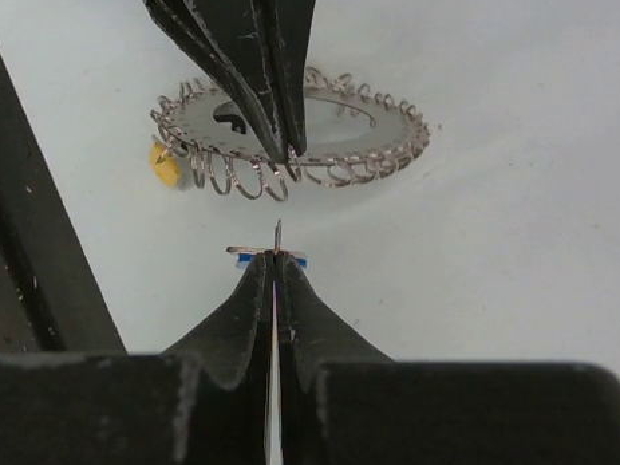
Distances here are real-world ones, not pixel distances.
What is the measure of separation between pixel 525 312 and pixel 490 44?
19.0cm

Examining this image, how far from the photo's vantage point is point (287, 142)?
203mm

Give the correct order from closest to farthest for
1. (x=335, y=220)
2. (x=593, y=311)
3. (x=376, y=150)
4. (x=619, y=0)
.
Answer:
(x=376, y=150), (x=335, y=220), (x=593, y=311), (x=619, y=0)

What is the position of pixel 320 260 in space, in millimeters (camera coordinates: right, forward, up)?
(6, 337, -18)

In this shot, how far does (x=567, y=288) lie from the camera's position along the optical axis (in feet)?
1.208

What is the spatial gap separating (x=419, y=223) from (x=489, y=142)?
7.9cm

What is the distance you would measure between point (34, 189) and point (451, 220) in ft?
0.886

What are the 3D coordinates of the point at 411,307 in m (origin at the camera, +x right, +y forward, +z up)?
(0.065, 0.345, -0.048)

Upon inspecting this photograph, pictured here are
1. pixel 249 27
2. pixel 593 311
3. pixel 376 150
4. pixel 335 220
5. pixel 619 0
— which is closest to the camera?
pixel 249 27

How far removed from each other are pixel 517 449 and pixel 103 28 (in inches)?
14.05

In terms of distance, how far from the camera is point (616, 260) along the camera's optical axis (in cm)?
37.8

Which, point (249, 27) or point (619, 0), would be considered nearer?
point (249, 27)

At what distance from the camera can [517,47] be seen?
0.383m

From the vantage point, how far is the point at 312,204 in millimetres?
340

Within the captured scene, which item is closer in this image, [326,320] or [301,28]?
[326,320]

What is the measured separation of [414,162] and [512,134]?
77mm

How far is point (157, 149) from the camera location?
31.9cm

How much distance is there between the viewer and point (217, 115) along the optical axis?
263 millimetres

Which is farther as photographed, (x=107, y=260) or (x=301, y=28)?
(x=107, y=260)

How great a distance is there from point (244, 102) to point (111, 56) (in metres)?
0.179

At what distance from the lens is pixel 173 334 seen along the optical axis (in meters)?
0.316

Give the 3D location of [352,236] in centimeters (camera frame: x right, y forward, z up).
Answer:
(2.7, 34.3, -0.2)

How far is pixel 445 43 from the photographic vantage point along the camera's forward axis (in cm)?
37.1
